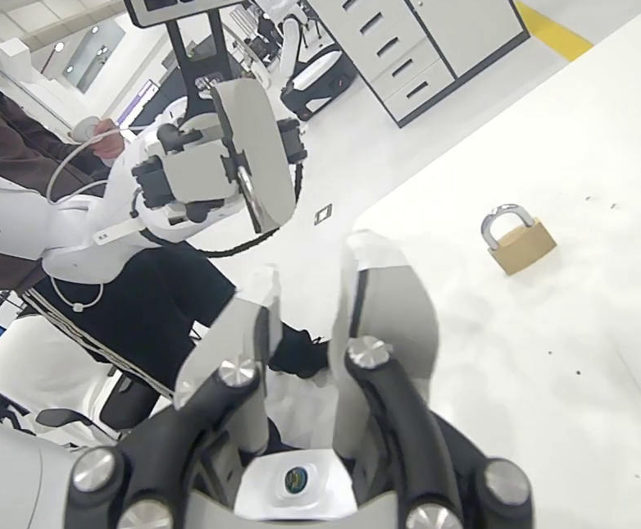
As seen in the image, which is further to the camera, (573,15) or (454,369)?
(573,15)

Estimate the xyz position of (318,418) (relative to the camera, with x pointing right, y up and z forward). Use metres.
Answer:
(0.001, -0.494, 1.274)

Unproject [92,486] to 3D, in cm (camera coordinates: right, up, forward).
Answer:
(-3.8, -3.8, 6.2)

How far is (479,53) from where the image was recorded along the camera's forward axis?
1.81 m

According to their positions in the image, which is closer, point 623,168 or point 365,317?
point 365,317

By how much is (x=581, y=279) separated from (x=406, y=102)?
1845mm

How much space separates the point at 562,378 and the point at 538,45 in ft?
6.22

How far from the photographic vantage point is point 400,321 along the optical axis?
8.9 centimetres

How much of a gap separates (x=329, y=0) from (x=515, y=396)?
6.199 feet

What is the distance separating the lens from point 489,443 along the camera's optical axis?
276 mm

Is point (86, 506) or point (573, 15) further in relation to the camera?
point (573, 15)

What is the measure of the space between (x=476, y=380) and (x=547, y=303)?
0.08 m

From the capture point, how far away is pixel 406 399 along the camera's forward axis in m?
0.08

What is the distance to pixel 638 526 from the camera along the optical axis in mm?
200

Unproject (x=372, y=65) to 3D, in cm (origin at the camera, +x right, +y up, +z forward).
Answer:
(25.2, 93.7, 185.6)

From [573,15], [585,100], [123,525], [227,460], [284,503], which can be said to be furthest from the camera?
[573,15]

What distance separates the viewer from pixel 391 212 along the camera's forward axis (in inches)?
20.43

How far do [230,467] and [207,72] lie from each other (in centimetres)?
23.8

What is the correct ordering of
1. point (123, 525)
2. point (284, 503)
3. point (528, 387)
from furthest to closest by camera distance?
point (284, 503), point (528, 387), point (123, 525)

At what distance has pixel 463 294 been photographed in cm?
36.8

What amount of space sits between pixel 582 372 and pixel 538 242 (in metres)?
0.11

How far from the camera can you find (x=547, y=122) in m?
0.43

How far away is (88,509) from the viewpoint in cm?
5.9
